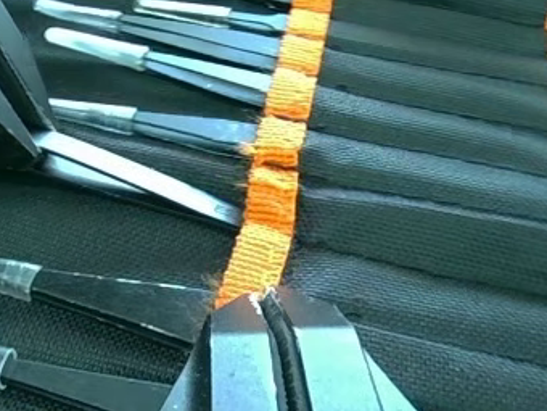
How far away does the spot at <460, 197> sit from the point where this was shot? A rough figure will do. Roughly 14 cm
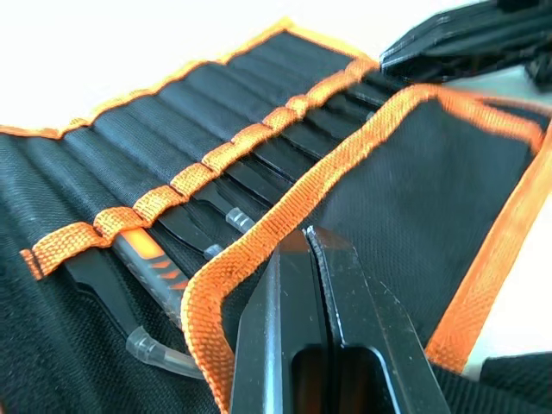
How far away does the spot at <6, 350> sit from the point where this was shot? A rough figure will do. Roughly 8 cm
